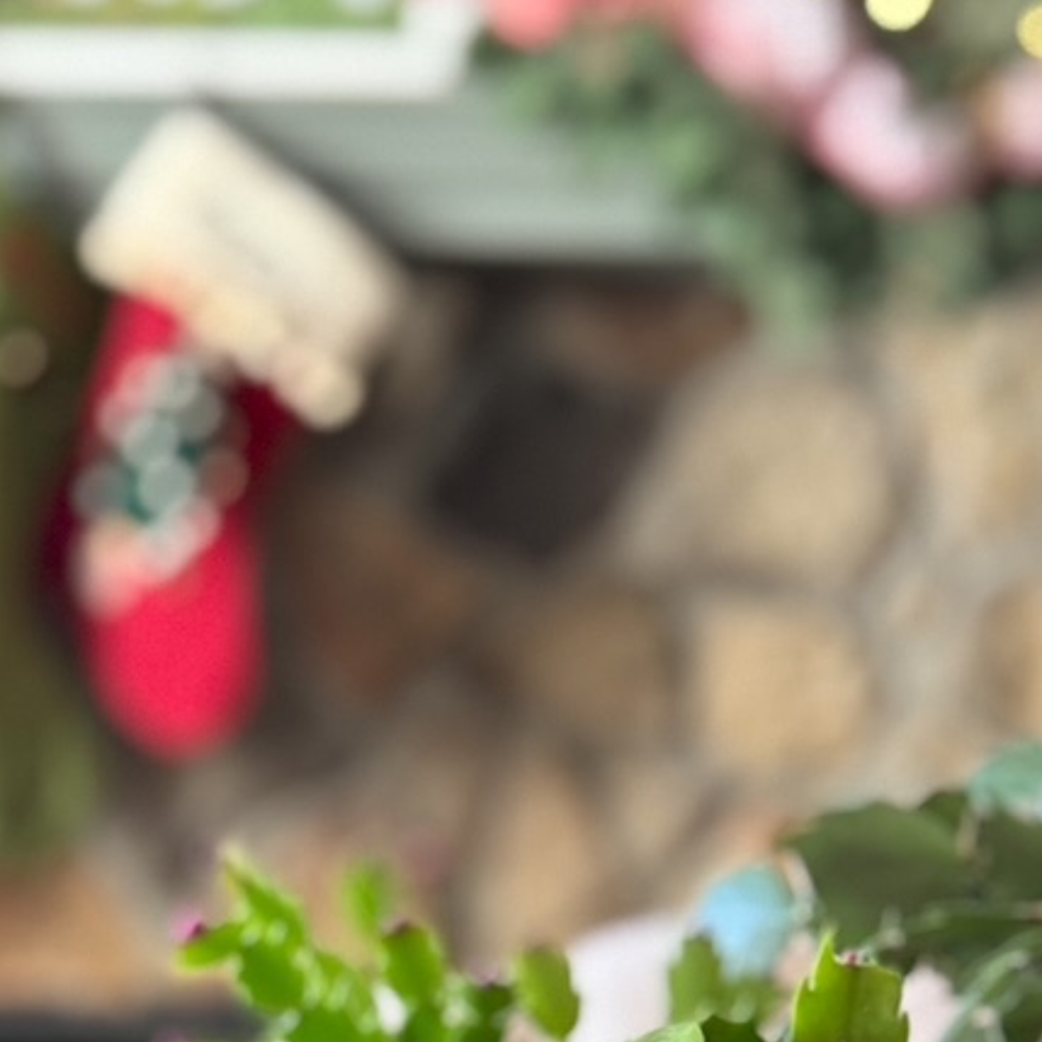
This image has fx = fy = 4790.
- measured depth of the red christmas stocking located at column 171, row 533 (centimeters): 329
